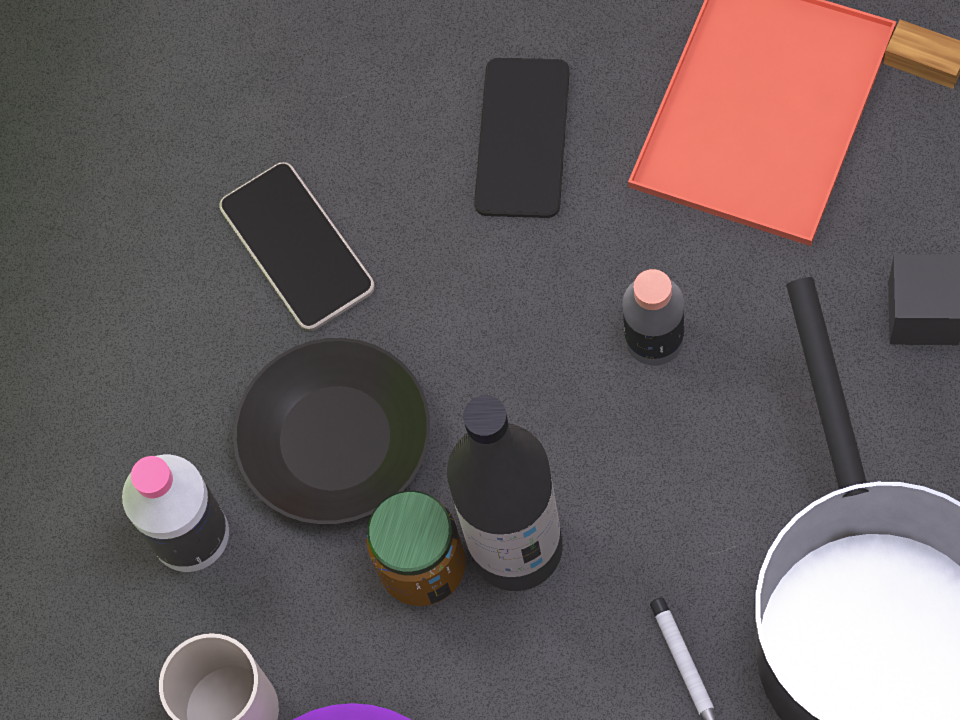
### How do the spot at (x=462, y=521) and the tray at (x=763, y=111) compare, which is closer to the camera?
spot at (x=462, y=521)

### is the bottle at (x=653, y=318) closer than 4 m to the camera
Yes

### distance the tray at (x=763, y=111) and the phone at (x=522, y=138)
I need it in m. Round it. Leave out the unit.
0.2

### How far is the phone at (x=522, y=138) from where the picture was taken? I need it in m. Round it. Leave out the unit.
2.0

### Distance of the block at (x=924, y=299) from camera < 0.81 m?
No

### What distance is the spot at (x=925, y=508) from the camera at? I need it in m. Round it. Leave out the unit.
1.7

### Estimate the distance from the camera to the spot at (x=531, y=642). I need it in m. Round it. Leave out the unit.
1.8

### Quick one: depth of the spot at (x=490, y=519)? I need it in m. Round it. Leave out the unit.
1.7

